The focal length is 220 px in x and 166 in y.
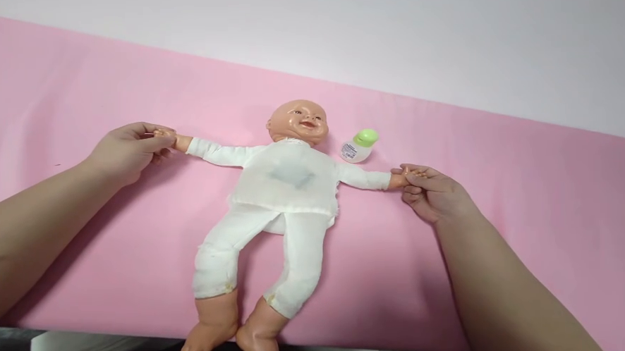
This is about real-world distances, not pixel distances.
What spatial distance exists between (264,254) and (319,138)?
25.8cm

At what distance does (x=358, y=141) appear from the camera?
1.402 ft

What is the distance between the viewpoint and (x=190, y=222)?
318 millimetres

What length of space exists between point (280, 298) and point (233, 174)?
0.25 meters

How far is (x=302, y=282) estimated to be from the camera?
26.0 centimetres

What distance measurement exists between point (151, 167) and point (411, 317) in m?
0.48

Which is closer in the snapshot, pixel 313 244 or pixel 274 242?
pixel 313 244

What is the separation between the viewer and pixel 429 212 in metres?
0.41

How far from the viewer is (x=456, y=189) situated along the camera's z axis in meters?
0.37

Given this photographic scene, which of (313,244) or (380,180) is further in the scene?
(380,180)

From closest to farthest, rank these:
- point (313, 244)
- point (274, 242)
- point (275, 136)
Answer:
point (313, 244) → point (274, 242) → point (275, 136)

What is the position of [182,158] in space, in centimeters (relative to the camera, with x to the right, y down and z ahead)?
(-23.2, -3.9, 37.0)

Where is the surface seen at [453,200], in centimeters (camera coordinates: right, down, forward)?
(21.8, 4.9, 37.0)

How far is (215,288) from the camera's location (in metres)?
0.24

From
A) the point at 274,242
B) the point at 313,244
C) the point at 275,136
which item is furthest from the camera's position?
the point at 275,136

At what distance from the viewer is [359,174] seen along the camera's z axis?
420 mm

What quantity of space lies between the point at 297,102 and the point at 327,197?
237 mm

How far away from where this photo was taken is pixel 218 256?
9.80 inches

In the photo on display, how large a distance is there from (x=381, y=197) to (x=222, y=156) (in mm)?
316

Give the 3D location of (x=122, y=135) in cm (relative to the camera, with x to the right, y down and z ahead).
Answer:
(-27.6, -7.5, 28.8)

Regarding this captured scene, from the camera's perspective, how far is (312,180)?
1.133 feet

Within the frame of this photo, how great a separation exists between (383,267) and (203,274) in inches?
10.05
